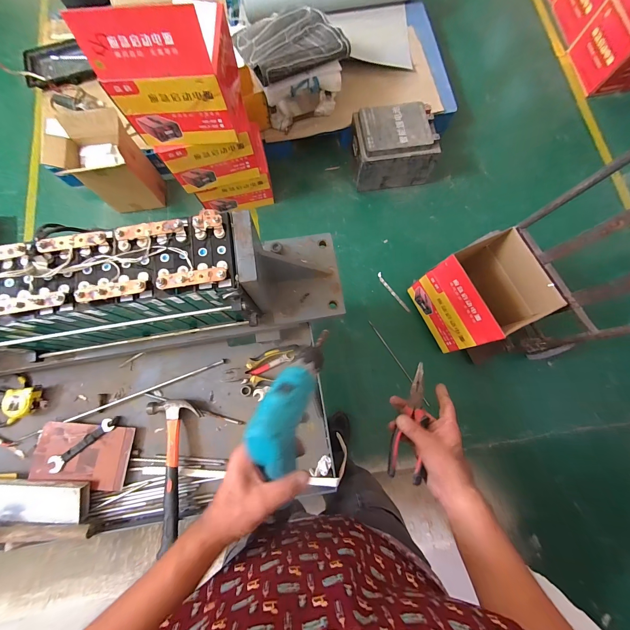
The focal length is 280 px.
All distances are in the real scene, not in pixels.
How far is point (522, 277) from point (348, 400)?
918mm

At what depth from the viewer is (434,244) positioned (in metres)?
1.450

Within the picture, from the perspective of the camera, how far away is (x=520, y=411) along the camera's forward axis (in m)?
1.373

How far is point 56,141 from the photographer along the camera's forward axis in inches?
48.73

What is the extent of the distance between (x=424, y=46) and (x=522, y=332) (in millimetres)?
1586

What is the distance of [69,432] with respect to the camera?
25.57 inches

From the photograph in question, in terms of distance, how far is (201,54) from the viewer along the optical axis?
78.4 cm

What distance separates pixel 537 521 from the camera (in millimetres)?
1277

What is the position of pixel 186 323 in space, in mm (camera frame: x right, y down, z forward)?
(-286, 19, 621)

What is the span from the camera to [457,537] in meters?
0.378

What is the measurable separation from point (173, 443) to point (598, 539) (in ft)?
6.203

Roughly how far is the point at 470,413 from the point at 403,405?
112.3 cm

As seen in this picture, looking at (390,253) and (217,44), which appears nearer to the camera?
(217,44)

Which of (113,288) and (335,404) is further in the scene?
(335,404)

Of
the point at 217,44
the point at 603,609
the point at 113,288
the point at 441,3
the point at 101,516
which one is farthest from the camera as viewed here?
the point at 441,3

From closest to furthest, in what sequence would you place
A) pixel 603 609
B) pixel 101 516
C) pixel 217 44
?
pixel 101 516, pixel 217 44, pixel 603 609

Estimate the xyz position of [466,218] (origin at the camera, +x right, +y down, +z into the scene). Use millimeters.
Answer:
(819, -525, 1518)

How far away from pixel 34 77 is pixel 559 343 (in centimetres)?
293.0

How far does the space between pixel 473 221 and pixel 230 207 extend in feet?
4.335

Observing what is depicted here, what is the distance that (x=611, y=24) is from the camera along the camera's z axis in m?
1.352

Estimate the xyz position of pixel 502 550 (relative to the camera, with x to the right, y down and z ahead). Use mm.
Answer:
(232, 290, 346)

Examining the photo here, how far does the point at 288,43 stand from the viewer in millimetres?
1236

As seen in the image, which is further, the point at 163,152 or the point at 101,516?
the point at 163,152
